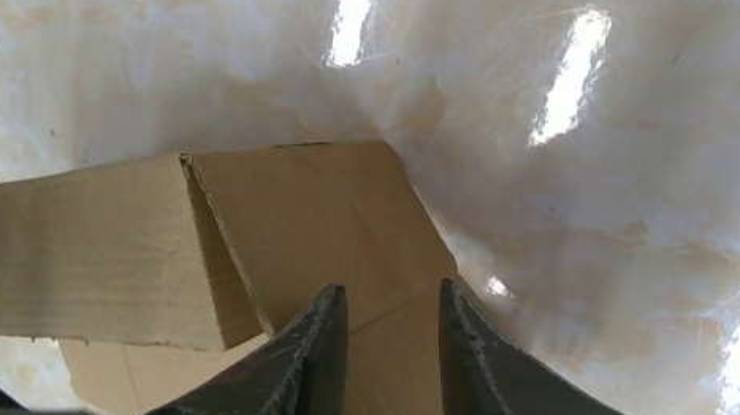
[request] how far r the fingers from the cardboard located at (198, 251)
[reply] 1.9 inches.
